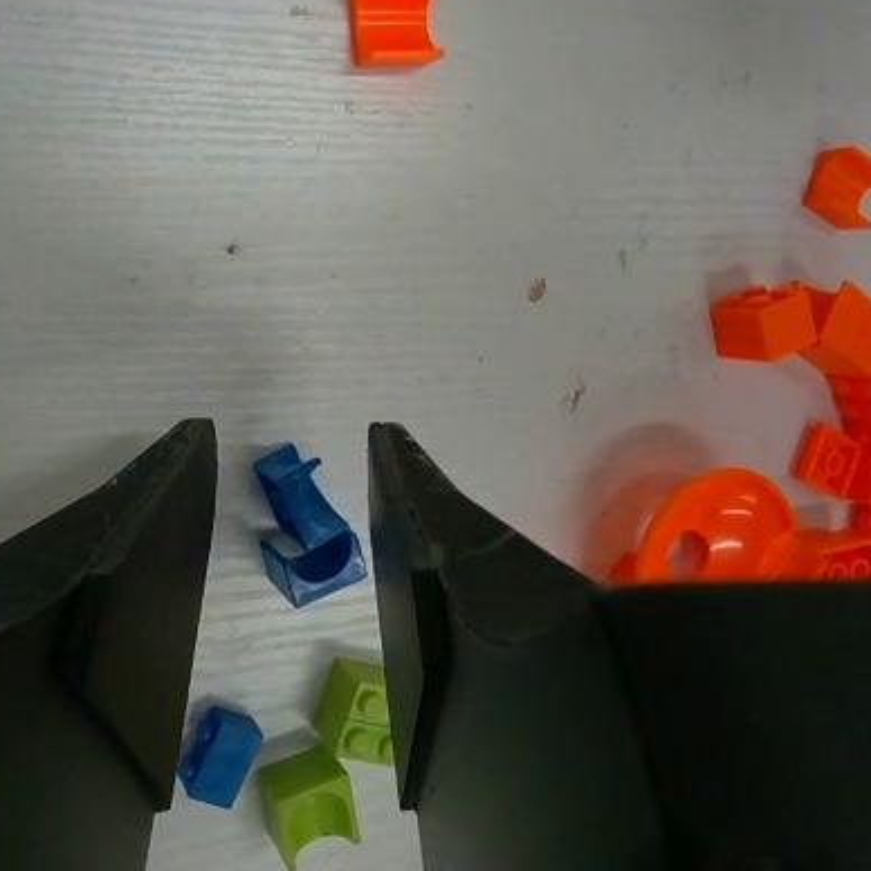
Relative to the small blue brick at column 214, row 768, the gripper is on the right.
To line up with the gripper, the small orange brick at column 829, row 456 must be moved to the left in this image.
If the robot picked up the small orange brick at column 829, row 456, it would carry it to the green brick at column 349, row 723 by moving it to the left in the frame.
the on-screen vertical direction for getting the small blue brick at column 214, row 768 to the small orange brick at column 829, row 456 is up
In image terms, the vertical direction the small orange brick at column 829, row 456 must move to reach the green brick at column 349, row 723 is down.
